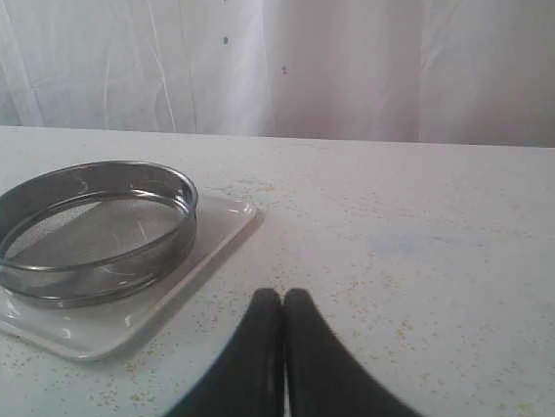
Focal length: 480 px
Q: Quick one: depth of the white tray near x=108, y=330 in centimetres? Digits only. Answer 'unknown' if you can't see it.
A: 39.8
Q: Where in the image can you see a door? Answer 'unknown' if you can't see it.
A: unknown
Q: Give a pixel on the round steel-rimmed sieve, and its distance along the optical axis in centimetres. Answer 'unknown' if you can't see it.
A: x=86, y=229, 54.2 cm
